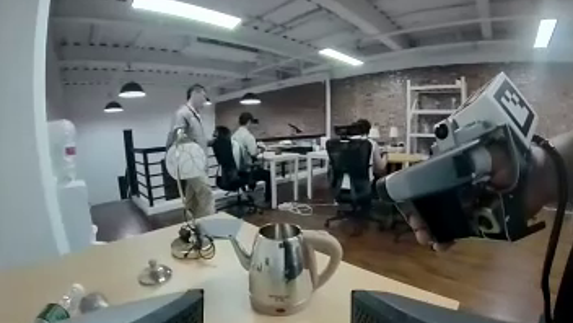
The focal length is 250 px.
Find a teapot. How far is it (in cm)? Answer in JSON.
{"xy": [282, 261], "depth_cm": 49.3}
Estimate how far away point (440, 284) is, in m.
1.606
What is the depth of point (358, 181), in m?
2.294
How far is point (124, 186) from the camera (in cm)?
490.9
